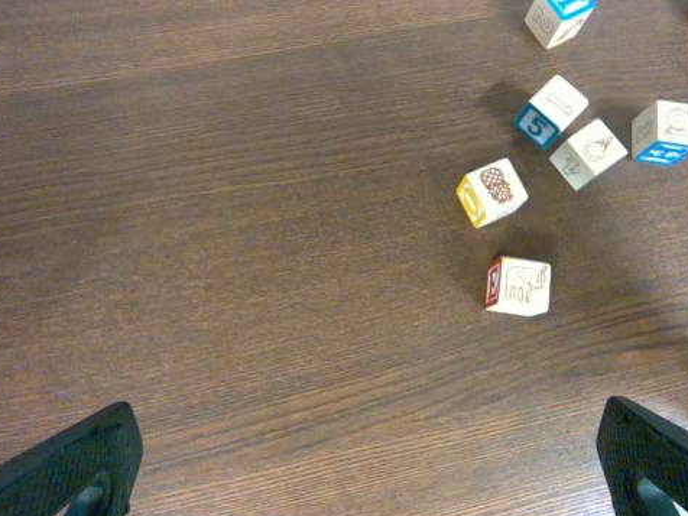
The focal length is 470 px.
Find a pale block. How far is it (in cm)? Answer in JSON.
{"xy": [492, 190], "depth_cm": 29.3}
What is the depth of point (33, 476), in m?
0.066
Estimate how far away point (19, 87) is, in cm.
32.7
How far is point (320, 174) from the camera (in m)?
0.323
